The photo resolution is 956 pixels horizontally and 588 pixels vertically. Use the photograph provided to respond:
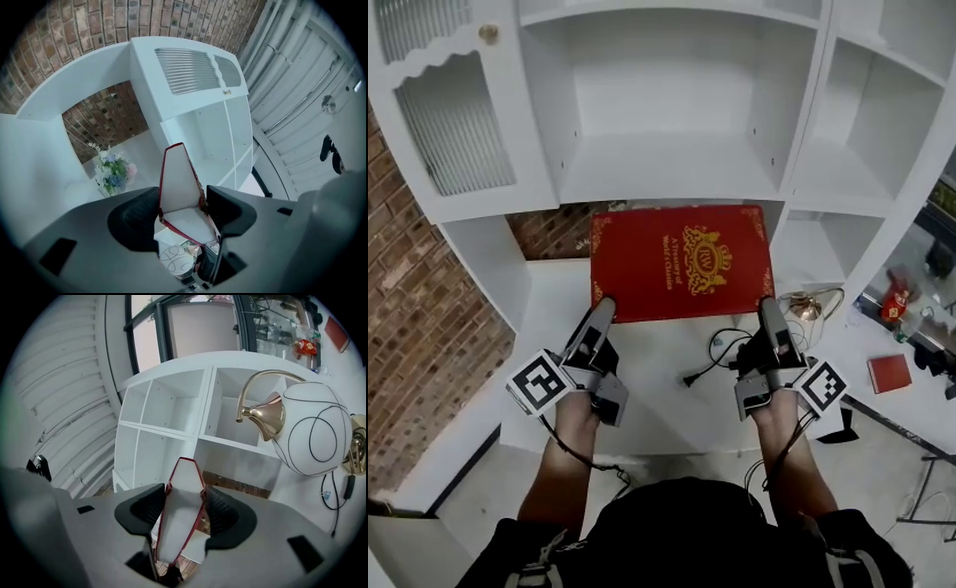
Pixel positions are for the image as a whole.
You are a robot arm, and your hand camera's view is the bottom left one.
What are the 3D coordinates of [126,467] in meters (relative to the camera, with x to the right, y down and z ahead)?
(-0.540, 0.237, 0.708)

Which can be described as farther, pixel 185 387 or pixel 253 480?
pixel 253 480

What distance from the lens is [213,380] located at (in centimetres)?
26.8

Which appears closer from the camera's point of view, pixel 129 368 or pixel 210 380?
pixel 210 380

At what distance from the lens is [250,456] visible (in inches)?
29.31

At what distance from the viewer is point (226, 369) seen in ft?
0.872

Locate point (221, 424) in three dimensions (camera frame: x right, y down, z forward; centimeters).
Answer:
(23.8, -10.7, 53.2)

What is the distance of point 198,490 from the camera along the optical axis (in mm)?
104

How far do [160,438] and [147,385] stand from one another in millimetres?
380

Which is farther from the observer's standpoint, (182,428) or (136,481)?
(182,428)

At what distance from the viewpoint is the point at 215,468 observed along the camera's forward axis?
39.10 inches

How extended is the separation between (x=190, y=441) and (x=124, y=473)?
2.223 ft

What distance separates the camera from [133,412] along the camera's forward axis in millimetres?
659

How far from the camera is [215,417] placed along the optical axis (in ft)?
1.222

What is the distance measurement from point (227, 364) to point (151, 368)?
0.703 meters

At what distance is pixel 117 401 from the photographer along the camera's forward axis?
117.4cm

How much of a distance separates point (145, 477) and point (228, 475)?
91.1 cm
